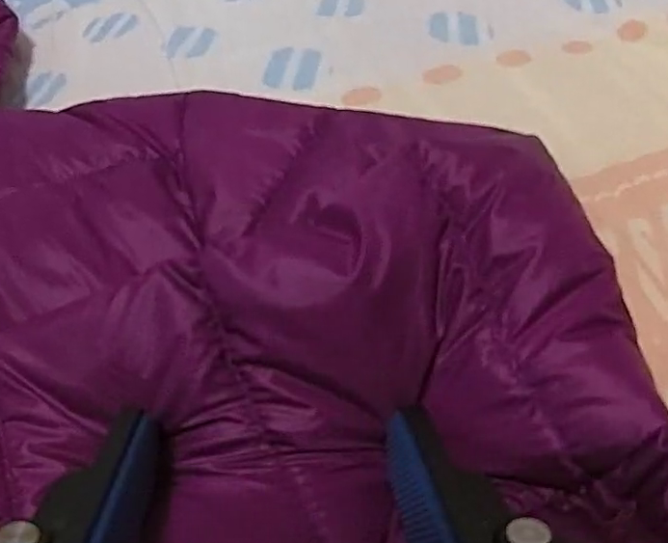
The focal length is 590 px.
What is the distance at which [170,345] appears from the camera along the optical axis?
114mm

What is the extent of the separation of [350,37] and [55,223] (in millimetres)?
144

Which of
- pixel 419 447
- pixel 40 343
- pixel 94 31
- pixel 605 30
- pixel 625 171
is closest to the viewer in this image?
pixel 419 447

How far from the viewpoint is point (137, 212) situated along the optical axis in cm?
14.4

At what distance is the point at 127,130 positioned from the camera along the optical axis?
0.17 meters

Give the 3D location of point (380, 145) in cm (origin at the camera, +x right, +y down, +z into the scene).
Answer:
(1.2, -3.1, 14.4)

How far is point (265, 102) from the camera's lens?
17.3 centimetres

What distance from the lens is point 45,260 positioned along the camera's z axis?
135 mm

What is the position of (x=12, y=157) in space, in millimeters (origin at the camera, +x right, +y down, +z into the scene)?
(-103, -37, 168)

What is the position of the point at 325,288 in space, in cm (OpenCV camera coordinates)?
(-0.2, 0.3, 11.4)

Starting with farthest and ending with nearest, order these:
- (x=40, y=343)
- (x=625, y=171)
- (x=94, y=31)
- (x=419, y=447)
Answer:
(x=94, y=31), (x=625, y=171), (x=40, y=343), (x=419, y=447)

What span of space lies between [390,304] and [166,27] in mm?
200

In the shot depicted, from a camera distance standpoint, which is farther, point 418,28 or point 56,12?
point 56,12

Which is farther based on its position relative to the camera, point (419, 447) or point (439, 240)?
point (439, 240)

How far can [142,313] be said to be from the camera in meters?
0.12

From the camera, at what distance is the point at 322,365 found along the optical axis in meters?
0.11

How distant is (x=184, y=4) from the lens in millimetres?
266

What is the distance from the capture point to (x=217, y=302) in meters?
0.12

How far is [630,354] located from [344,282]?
0.06 meters

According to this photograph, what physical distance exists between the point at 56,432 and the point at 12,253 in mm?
54

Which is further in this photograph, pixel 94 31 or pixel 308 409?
pixel 94 31

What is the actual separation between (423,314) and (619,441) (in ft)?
0.15

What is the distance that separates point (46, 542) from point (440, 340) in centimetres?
8.1
